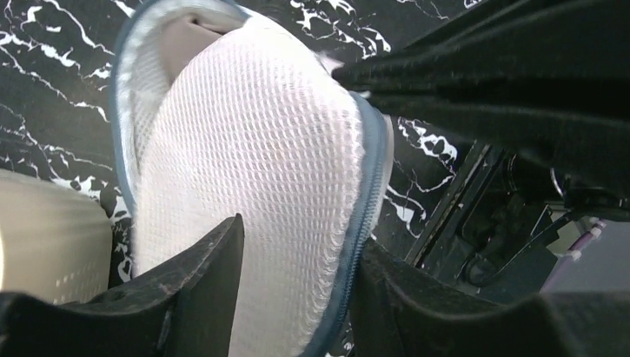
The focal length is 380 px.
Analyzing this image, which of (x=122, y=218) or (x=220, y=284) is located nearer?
(x=220, y=284)

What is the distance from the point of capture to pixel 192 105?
0.584 feet

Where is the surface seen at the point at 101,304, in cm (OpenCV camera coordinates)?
(-3.7, 2.2, 6.3)

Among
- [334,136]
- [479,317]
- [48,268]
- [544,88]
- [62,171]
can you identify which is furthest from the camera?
[62,171]

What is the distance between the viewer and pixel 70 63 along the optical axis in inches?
12.01

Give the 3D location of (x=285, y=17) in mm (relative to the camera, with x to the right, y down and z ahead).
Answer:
(-28, -152, 353)

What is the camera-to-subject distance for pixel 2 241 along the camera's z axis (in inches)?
4.79

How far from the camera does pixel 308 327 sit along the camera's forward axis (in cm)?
12.9

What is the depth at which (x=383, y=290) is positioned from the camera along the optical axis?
80mm

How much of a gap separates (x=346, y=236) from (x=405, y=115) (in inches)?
2.01

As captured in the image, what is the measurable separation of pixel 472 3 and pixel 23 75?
43.3cm

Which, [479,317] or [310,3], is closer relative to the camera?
[479,317]

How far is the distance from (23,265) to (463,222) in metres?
0.358

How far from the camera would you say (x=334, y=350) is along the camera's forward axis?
1.140 feet

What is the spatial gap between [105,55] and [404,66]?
0.285m

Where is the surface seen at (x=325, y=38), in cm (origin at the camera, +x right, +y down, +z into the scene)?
(1.0, -13.4, 36.1)

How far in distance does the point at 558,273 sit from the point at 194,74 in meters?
0.421

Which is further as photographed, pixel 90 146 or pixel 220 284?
pixel 90 146

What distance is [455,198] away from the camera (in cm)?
38.4

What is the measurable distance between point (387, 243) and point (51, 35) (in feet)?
1.148

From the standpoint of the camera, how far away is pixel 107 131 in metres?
0.309

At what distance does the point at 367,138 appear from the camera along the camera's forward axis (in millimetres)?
124

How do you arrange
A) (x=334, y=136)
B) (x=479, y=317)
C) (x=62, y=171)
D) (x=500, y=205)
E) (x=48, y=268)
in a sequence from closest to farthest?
(x=479, y=317) → (x=334, y=136) → (x=48, y=268) → (x=62, y=171) → (x=500, y=205)
